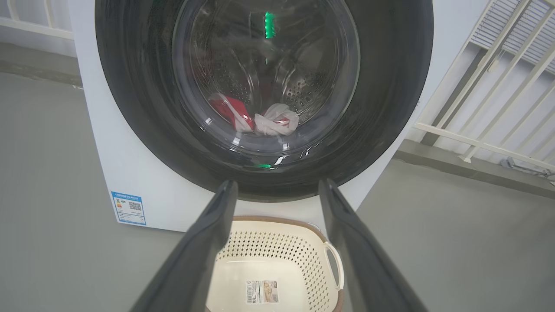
width (the white cloth seen at x=278, y=113) (cm): 9.9
the white cloth seen at x=278, y=113 or the white railing seen at x=49, y=29 farther away: white railing
3D distance between the white cloth seen at x=278, y=113 and the white railing seen at x=49, y=29 (cm): 117.5
depth reading for the basket seen at x=272, y=274 (cm): 53.8
